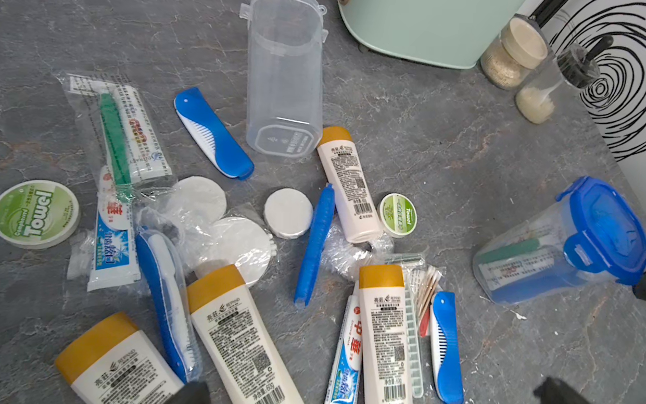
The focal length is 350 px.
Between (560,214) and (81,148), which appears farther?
(81,148)

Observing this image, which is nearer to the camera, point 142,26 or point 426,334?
point 426,334

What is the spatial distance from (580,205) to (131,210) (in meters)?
0.350

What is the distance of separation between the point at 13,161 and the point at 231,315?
19.3cm

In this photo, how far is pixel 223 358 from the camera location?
258 mm

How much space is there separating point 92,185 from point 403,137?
0.316 metres

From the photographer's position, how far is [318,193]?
0.362 metres

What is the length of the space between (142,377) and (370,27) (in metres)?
0.404

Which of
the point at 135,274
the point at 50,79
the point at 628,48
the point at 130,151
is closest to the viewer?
the point at 135,274

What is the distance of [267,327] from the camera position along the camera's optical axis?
0.295 metres

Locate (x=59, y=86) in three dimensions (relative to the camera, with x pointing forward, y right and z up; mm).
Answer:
(326, -216, 91)

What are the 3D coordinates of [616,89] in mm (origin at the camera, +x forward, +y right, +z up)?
(627, 597, 214)

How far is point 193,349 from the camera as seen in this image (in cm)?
26.1

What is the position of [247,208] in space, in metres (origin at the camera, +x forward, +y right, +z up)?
(0.330, -0.065, -0.005)

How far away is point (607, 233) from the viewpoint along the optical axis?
10.14 inches

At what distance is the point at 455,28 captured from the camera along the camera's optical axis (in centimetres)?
44.0

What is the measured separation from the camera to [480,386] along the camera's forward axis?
1.079ft

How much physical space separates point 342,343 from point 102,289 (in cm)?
18.1

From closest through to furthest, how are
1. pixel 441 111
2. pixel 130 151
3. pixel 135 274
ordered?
1. pixel 135 274
2. pixel 130 151
3. pixel 441 111

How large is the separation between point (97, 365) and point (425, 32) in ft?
1.490

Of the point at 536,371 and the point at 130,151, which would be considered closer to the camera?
the point at 130,151

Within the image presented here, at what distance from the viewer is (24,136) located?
0.989 feet

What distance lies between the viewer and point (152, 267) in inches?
10.51
